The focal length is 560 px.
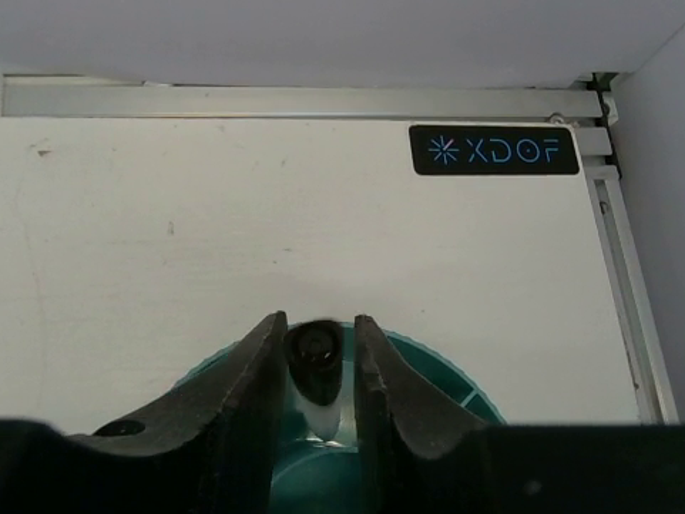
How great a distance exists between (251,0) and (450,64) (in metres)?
0.137

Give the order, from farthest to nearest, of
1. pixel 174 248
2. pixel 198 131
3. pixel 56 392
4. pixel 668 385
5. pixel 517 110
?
1. pixel 517 110
2. pixel 668 385
3. pixel 198 131
4. pixel 174 248
5. pixel 56 392

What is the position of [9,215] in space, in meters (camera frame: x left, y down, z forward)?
(0.174, -0.021, 0.288)

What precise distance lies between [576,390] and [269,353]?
0.809 feet

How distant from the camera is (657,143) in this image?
374 mm

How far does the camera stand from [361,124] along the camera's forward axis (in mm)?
342

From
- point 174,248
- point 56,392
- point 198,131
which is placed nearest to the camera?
point 56,392

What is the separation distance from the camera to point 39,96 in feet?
1.068

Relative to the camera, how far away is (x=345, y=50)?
0.343m

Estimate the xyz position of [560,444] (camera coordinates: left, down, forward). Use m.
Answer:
(-0.013, 0.011, 0.034)

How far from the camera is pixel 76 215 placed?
0.295 meters

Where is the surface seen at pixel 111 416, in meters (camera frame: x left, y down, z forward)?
(0.112, 0.077, 0.267)

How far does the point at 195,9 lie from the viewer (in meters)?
0.303

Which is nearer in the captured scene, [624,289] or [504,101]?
[624,289]

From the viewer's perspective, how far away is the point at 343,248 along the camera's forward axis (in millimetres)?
315

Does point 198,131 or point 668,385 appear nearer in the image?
point 198,131

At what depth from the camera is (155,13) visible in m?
0.302

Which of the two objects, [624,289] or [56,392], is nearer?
[56,392]

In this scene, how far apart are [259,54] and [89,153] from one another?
4.57 inches

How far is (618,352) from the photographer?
1.064ft

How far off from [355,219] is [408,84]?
0.116 meters

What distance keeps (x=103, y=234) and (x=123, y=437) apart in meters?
0.249

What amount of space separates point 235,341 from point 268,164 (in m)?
0.104
